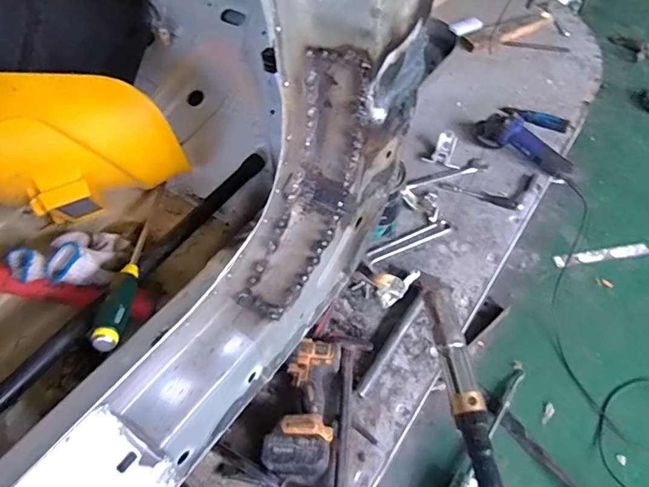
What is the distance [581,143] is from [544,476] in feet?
5.198

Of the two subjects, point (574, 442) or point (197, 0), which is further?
point (574, 442)

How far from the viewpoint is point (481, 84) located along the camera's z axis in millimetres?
1626

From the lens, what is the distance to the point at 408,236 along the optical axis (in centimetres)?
121.6

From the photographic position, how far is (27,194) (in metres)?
0.679

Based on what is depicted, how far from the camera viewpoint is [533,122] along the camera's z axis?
4.932 ft

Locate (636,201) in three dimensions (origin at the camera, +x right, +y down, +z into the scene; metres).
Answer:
(1.308, -0.174, 2.033)

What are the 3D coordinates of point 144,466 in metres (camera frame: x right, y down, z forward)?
(-0.169, 0.209, 0.456)

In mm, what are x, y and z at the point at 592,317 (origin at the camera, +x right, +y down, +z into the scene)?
(930, 256, 1680)

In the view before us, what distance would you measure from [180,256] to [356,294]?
0.487m

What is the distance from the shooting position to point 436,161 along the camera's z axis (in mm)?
1372

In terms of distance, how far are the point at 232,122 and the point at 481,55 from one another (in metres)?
1.251

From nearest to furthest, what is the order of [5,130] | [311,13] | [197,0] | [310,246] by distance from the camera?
[311,13] → [310,246] → [5,130] → [197,0]

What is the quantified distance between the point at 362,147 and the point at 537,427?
1264mm

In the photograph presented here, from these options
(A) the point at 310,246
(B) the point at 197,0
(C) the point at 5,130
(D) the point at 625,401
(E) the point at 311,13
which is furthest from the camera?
(D) the point at 625,401

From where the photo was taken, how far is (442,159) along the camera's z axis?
1375 millimetres

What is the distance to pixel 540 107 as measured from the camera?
154.7cm

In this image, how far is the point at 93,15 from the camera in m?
0.885

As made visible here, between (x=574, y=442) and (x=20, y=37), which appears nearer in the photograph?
(x=20, y=37)

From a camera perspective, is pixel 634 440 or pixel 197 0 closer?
pixel 197 0

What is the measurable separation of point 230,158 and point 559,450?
1.245 m

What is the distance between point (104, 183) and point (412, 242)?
735 millimetres

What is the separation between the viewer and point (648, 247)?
73.20 inches
